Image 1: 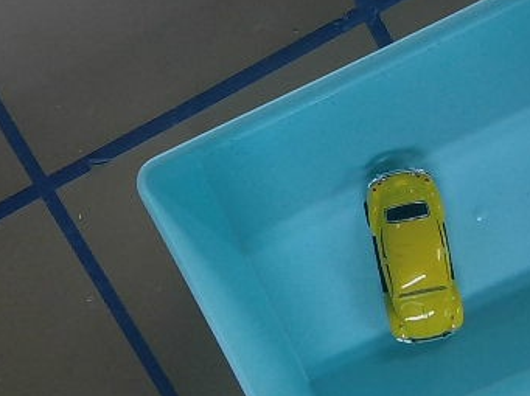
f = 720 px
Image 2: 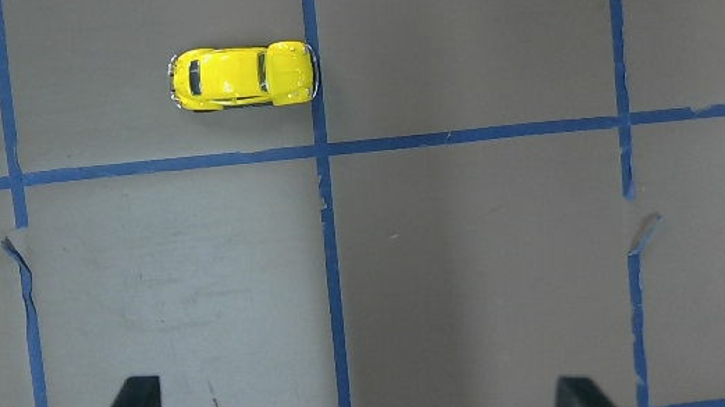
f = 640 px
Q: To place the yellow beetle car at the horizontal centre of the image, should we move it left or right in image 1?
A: left
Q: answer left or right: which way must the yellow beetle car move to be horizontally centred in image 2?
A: right
